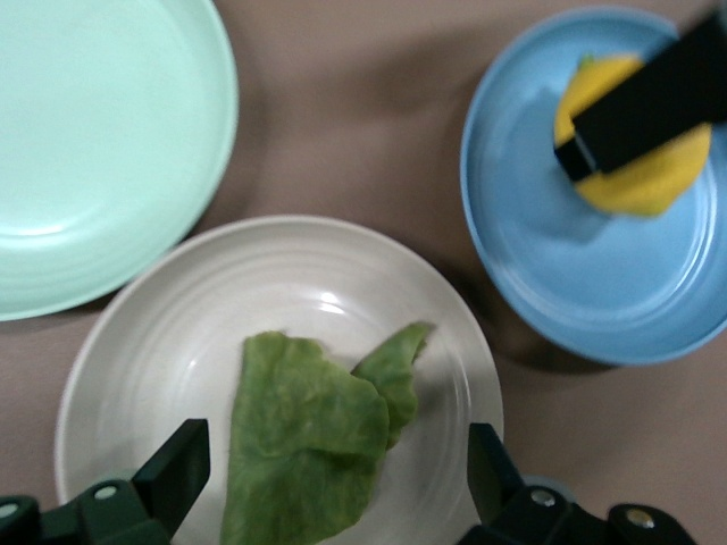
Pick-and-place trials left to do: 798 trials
Tell me how far into the scene the spot at (540, 182) sits, measured from the camera. Use a full sentence.

The spot at (540, 182) sits 9.9 in from the camera.

Say the depth of the lettuce at pixel (312, 436). Use a full sentence.

The camera sees the lettuce at pixel (312, 436) at a depth of 7.9 in.

The spot at (237, 292) — depth? Use a full sentence.

The camera is separated from the spot at (237, 292) by 8.4 in.

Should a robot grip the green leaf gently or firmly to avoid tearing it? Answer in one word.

Gently

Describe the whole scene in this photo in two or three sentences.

Three round plates sit on a brownish surface: an empty mint-green one, a pale grey one holding a green leaf, and a blue one holding a yellow lemon-like object. Black gripper fingers reach in from the bottom edge, and another black gripper-like part is over the yellow object at the upper right.

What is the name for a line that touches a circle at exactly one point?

A tangent

Looking at this photo, would you say the spot at (599, 459) is nearer to the camera than the spot at (41, 48)? True or false?

false

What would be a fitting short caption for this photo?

Robot grippers over three colourful plates

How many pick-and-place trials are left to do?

There are 798 trials left to do.

